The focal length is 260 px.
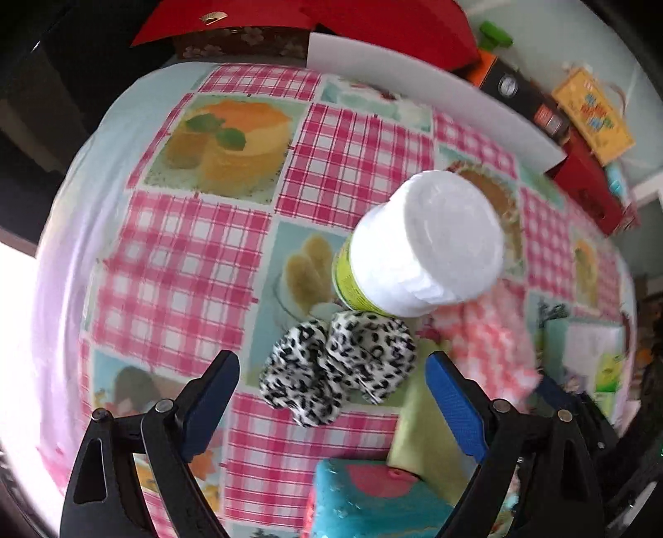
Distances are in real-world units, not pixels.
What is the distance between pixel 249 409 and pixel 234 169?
6.87 inches

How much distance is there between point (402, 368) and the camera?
4.58 inches

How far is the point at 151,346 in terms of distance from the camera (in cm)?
13.9

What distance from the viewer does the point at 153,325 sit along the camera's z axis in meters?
0.142

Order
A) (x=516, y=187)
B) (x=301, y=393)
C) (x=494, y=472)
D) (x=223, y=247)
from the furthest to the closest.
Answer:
(x=516, y=187)
(x=223, y=247)
(x=301, y=393)
(x=494, y=472)

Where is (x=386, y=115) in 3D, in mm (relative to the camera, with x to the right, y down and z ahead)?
(55, -165, 203)

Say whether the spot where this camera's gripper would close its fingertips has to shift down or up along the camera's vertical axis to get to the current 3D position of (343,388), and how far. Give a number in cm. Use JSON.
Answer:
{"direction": "down", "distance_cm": 2.7}

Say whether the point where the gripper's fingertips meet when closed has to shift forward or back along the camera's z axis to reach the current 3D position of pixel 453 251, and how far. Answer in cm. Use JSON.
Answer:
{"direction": "back", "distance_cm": 5.2}

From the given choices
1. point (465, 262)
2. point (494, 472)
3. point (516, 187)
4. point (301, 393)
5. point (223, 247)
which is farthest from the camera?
point (516, 187)

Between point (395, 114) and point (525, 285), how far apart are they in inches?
8.49

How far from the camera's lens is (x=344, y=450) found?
0.154m

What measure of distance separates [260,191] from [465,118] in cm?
28.7

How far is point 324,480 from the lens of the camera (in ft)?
0.398

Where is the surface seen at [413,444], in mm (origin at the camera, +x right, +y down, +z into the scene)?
(53, 102, 133)

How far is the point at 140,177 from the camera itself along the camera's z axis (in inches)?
6.08

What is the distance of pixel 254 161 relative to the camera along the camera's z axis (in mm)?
175

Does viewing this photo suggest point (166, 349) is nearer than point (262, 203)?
Yes

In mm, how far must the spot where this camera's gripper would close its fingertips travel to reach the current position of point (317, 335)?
11

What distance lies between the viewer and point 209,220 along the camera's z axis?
16.3cm

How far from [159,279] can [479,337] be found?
229 mm

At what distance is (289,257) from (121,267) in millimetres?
131

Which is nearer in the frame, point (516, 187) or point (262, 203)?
point (262, 203)

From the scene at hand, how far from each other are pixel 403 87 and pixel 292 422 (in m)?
0.368

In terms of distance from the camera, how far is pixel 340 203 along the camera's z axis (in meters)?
0.183

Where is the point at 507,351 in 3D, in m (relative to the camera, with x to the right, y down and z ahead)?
(0.131, 0.049, 0.151)

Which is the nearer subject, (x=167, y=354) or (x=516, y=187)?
(x=167, y=354)

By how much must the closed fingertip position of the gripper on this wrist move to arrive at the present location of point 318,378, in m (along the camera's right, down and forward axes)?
(-0.007, 0.020, 0.012)
